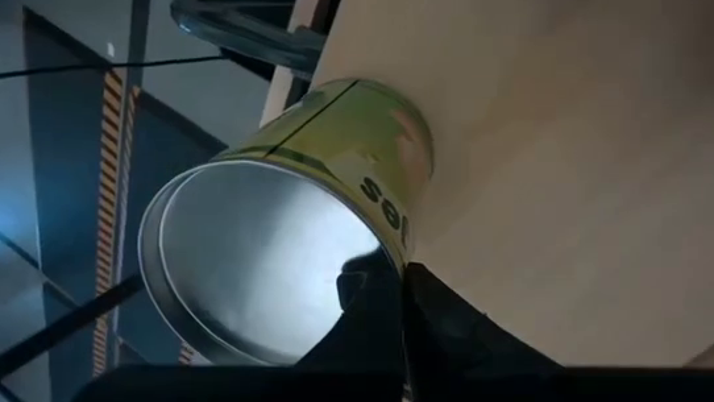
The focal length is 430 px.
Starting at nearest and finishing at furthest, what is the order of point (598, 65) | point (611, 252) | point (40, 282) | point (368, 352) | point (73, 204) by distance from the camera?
point (368, 352)
point (598, 65)
point (611, 252)
point (73, 204)
point (40, 282)

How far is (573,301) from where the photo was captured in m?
0.18

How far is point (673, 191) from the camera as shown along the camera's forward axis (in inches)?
5.81

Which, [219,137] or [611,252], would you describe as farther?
[219,137]

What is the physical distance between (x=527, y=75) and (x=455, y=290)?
0.336 feet

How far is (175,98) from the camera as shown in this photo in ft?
4.82

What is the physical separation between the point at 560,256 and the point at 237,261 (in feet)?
0.42

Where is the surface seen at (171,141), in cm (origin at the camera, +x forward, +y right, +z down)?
(154.0, -65.8, -21.0)

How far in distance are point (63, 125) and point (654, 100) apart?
83.01 inches

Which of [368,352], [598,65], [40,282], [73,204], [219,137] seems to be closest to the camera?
[368,352]

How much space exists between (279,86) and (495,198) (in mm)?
133

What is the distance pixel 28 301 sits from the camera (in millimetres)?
2485

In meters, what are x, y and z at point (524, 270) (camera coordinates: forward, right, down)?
(0.184, 0.074, 0.031)

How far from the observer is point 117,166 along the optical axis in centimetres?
172.4

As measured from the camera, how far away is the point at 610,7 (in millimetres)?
137

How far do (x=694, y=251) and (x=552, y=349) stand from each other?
0.07 metres

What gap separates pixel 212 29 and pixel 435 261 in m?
0.15

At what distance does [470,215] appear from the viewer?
0.18m

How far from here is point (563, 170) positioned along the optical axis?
6.37 inches

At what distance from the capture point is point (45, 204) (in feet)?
6.83

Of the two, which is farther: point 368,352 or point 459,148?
point 459,148

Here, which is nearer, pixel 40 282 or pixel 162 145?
pixel 162 145

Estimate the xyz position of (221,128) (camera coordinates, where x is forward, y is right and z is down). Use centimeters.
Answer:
(143.1, -44.6, -23.9)
